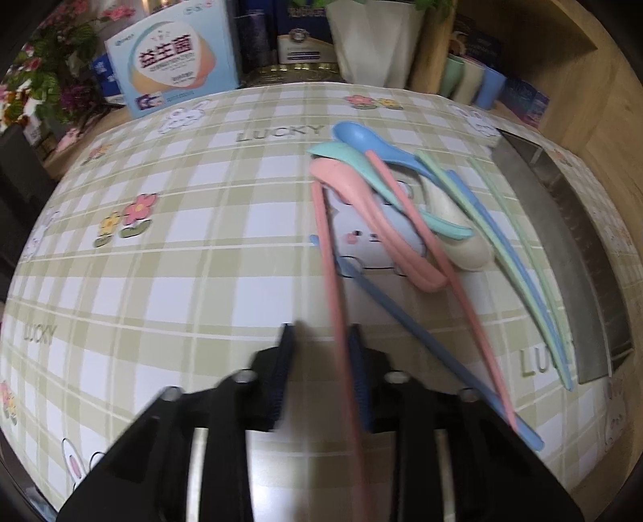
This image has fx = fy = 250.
- Find the distance between the point at 153,225 and the camera.
- roughly 0.171 m
- What's the z-distance of the point at 187,182 from the camera?
- roughly 0.195 m
- Need the farther of the point at 168,329 and the point at 240,197 from the camera.
- the point at 240,197
